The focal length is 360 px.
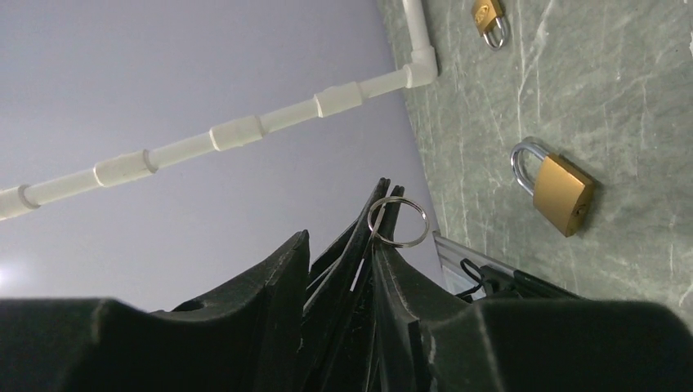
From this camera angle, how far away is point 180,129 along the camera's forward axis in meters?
0.653

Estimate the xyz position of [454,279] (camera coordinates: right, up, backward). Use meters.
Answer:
(0.205, -0.172, -0.712)

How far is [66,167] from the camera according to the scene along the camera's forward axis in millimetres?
630

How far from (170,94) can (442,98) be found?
483 millimetres

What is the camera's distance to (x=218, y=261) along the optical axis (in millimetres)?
687

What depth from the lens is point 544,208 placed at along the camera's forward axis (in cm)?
35.4

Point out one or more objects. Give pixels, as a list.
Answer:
- smaller brass padlock (490, 12)

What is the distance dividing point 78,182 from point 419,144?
1.769 ft

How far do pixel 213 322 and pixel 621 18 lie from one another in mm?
311

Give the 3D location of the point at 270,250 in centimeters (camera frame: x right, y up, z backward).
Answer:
(-16.3, -11.0, -70.0)

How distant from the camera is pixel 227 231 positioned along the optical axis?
2.245 feet

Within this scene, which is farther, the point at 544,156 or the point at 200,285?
the point at 200,285

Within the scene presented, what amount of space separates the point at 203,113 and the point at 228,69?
9.5cm

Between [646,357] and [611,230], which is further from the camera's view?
[611,230]

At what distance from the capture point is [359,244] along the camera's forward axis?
154 mm

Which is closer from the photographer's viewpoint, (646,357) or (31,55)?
(646,357)

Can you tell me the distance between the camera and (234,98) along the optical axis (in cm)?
66.3

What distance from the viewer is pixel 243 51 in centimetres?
65.9
